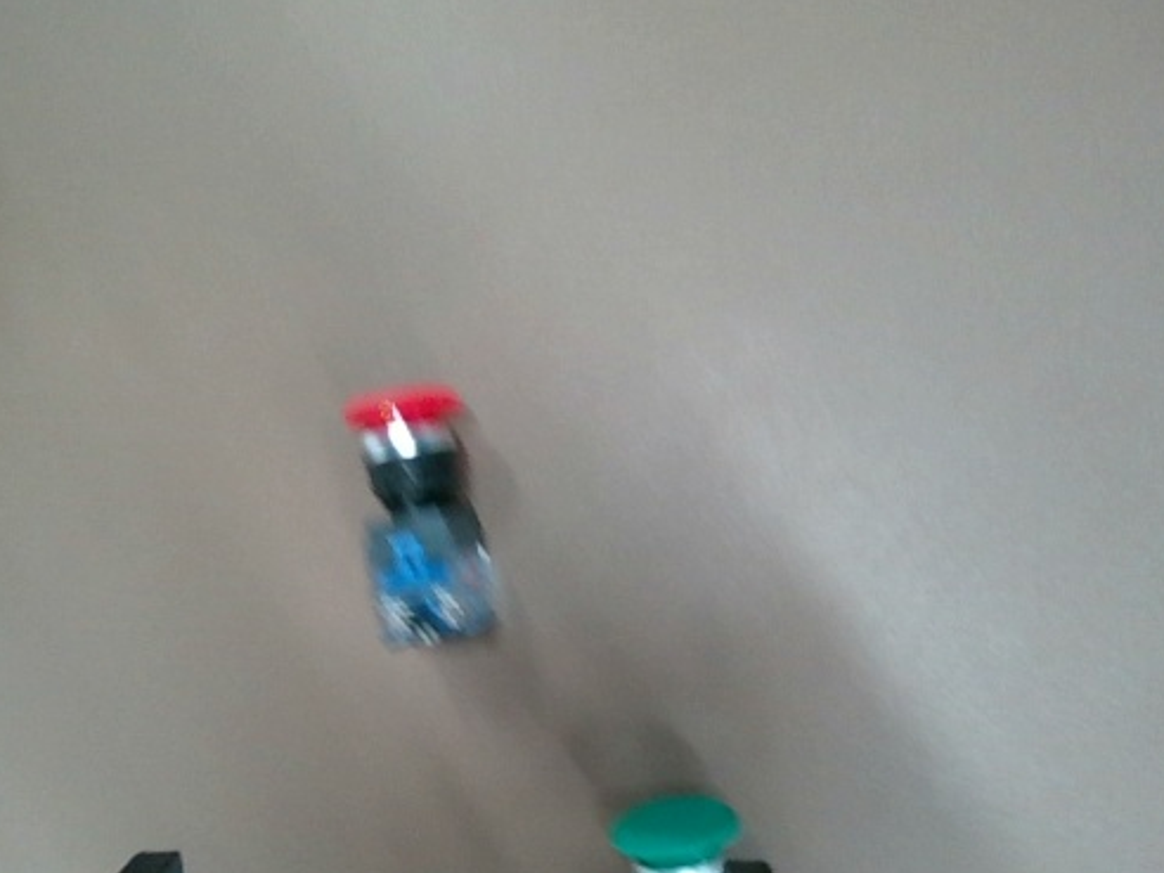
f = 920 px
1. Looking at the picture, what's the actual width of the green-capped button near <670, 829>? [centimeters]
Approximately 3.8cm
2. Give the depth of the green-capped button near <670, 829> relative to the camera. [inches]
Approximately 10.7in
